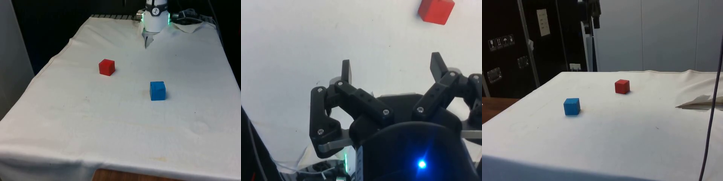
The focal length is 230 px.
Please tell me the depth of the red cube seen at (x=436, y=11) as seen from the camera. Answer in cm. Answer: About 47.5 cm.
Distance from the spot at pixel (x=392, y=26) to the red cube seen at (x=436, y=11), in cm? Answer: About 10.5 cm.
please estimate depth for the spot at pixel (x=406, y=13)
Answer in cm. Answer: About 52.0 cm.
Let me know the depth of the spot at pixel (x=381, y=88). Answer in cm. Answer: About 66.2 cm.
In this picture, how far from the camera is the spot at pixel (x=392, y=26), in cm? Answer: About 53.8 cm.
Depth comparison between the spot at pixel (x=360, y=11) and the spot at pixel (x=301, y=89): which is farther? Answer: The spot at pixel (x=301, y=89).
